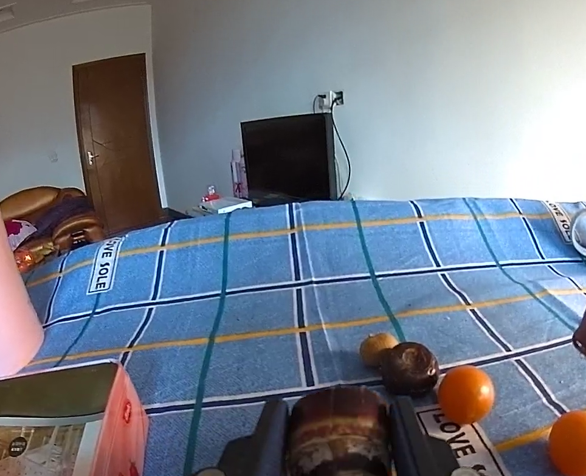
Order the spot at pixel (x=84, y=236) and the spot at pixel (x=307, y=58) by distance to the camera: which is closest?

the spot at pixel (x=307, y=58)

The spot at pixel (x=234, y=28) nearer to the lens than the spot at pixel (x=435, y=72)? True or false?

false

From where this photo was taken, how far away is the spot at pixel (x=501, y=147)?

about 1.16 m

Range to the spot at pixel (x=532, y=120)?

about 1.04 m

